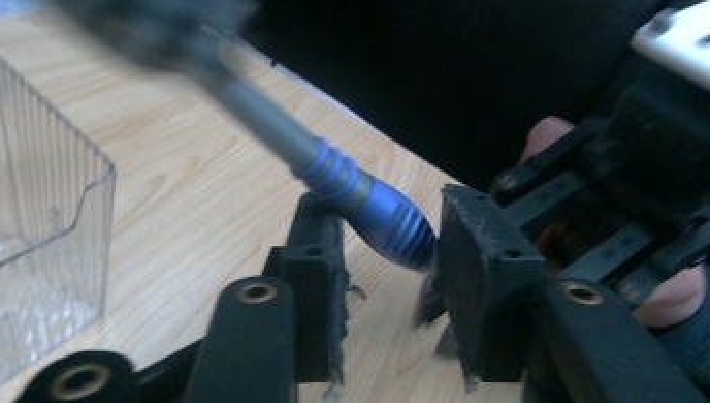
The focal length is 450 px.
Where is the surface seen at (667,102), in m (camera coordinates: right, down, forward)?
(0.106, -0.034, 0.153)

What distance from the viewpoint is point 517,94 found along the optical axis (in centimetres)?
115.3

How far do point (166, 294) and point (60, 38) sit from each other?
307 mm

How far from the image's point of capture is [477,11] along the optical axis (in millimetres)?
1128

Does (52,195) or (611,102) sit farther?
(611,102)

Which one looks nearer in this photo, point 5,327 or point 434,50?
point 5,327

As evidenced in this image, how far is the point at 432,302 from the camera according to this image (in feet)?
0.515

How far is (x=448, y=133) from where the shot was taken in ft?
4.187

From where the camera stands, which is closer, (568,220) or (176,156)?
(568,220)

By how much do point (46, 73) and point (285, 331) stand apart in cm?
42.5

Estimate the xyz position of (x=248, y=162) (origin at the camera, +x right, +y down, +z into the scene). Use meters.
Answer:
(-0.092, -0.034, 0.386)

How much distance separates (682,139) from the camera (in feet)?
0.501

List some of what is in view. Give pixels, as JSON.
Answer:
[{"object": "clear ribbed plastic box", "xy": [7, 218]}]

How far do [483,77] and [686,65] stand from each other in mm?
1098

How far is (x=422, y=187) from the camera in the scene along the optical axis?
0.455 m

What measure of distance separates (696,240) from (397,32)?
3.849ft

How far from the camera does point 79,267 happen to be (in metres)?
0.203

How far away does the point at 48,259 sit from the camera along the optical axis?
0.595 ft
